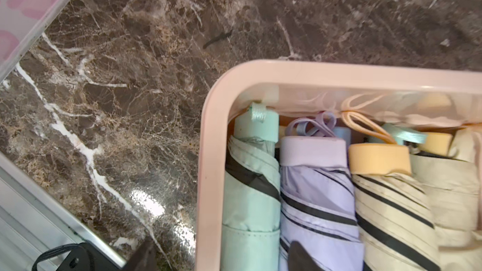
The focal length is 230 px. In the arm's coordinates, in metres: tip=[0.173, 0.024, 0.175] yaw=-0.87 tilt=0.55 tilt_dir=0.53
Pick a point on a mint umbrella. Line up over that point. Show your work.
Mint umbrella: at (250, 201)
Where the gripper would land: (216, 232)
Offset right in the picture ~ 0.028 m
Offset up in the picture ~ 0.002 m
Picture right, in the arm's axes = (cos(yaw), sin(yaw)) = (cos(-0.87), sin(-0.87)) = (0.645, -0.764)
Picture up, in the arm's axes = (-sin(yaw), cos(yaw)) = (0.764, 0.645)
Move = offset right * picture right + offset up * picture up = 0.028 * (0.645, -0.764) + 0.002 * (0.764, 0.645) = (0.020, -0.020) m
New position = tip + move = (0.173, 0.024) + (0.020, -0.020) = (0.193, 0.004) m
Length of the move = sqrt(0.020**2 + (-0.020)**2) = 0.028 m
Lined up before moving (within 0.02 m)? 0.028 >= 0.02, so no
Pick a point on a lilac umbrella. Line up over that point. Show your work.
Lilac umbrella: at (316, 194)
Where the gripper would land: (216, 232)
Offset right in the picture ~ 0.080 m
Offset up in the picture ~ 0.005 m
Picture right, in the arm's axes = (cos(yaw), sin(yaw)) = (cos(-0.87), sin(-0.87)) = (0.645, -0.764)
Picture up, in the arm's axes = (-sin(yaw), cos(yaw)) = (0.764, 0.645)
Move = offset right * picture right + offset up * picture up = 0.080 * (0.645, -0.764) + 0.005 * (0.764, 0.645) = (0.055, -0.058) m
New position = tip + move = (0.173, 0.024) + (0.055, -0.058) = (0.228, -0.034) m
Length of the move = sqrt(0.055**2 + (-0.058)**2) = 0.080 m
Lined up before moving (within 0.02 m)? 0.080 >= 0.02, so no
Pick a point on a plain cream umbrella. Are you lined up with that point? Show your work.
Plain cream umbrella: at (450, 194)
Where the gripper would land: (216, 232)
Offset right in the picture ~ 0.223 m
Offset up in the picture ~ -0.005 m (measured parallel to the ground, though from here the point appears above the landing spot)
Picture right, in the arm's axes = (cos(yaw), sin(yaw)) = (cos(-0.87), sin(-0.87)) = (0.645, -0.764)
Picture up, in the arm's axes = (-sin(yaw), cos(yaw)) = (0.764, 0.645)
Move = offset right * picture right + offset up * picture up = 0.223 * (0.645, -0.764) + (-0.005) * (0.764, 0.645) = (0.140, -0.174) m
New position = tip + move = (0.173, 0.024) + (0.140, -0.174) = (0.313, -0.150) m
Length of the move = sqrt(0.140**2 + (-0.174)**2) = 0.223 m
Lined up (within 0.02 m)? 0.223 >= 0.02, so no
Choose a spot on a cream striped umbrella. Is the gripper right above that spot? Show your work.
Cream striped umbrella: at (393, 213)
Where the gripper would land: (216, 232)
Offset right in the picture ~ 0.133 m
Offset up in the picture ~ -0.007 m (measured parallel to the ground, though from here the point appears above the landing spot)
Picture right, in the arm's axes = (cos(yaw), sin(yaw)) = (cos(-0.87), sin(-0.87)) = (0.645, -0.764)
Picture up, in the arm's axes = (-sin(yaw), cos(yaw)) = (0.764, 0.645)
Move = offset right * picture right + offset up * picture up = 0.133 * (0.645, -0.764) + (-0.007) * (0.764, 0.645) = (0.080, -0.106) m
New position = tip + move = (0.173, 0.024) + (0.080, -0.106) = (0.253, -0.082) m
Length of the move = sqrt(0.080**2 + (-0.106)**2) = 0.133 m
Lined up (within 0.02 m)? 0.133 >= 0.02, so no
